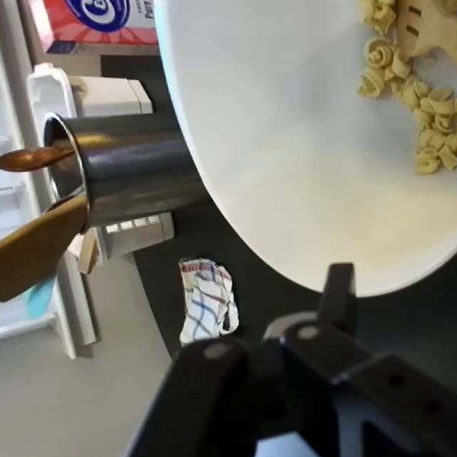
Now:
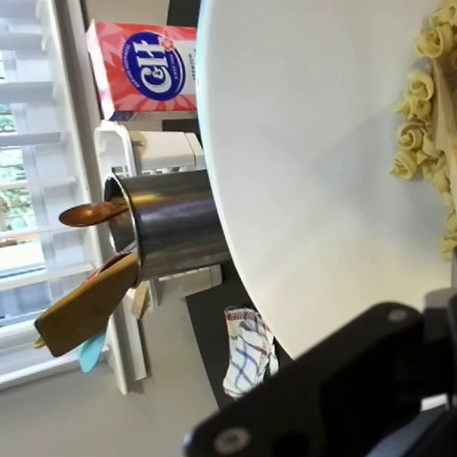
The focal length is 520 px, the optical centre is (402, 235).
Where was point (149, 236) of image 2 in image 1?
[97, 179]
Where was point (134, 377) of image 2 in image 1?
[83, 342]
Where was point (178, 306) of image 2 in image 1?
[126, 267]
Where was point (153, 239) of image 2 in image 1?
[102, 182]
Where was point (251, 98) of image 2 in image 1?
[209, 8]
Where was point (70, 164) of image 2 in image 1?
[0, 119]
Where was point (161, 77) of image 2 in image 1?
[103, 7]
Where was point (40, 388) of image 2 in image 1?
out of view
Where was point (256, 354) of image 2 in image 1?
[214, 304]
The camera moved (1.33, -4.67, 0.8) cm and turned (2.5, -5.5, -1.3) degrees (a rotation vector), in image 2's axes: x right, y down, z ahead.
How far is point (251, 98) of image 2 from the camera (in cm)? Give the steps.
Match in image 1: (209, 8)
Lens distortion: small
Without the rotation = (209, 8) rotated by (-2.5, 5.5, 1.3) degrees = (271, 37)
Disparity in y = 37 - 98 = -61 px
Pixels from centre = 37 - 235 = -198 px
Depth = (focal length · move down - pixels from centre · move ahead) / disparity = (520 · (-4.67) - (-198) · 0.8) / (-61) = (-2428.4 - (-158.4)) / (-61) = -2270 / (-61) = 37.2 cm
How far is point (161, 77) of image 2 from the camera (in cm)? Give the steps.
Match in image 1: (103, 7)
Lens distortion: small
Without the rotation = (103, 7) rotated by (-2.5, 5.5, 1.3) degrees = (175, 38)
Disparity in y = 38 - 77 = -39 px
Pixels from centre = 38 - 235 = -197 px
Depth = (focal length · move down - pixels from centre · move ahead) / disparity = (520 · (-4.67) - (-197) · 0.8) / (-39) = (-2428.4 - (-157.6)) / (-39) = -2270.8 / (-39) = 58.2 cm
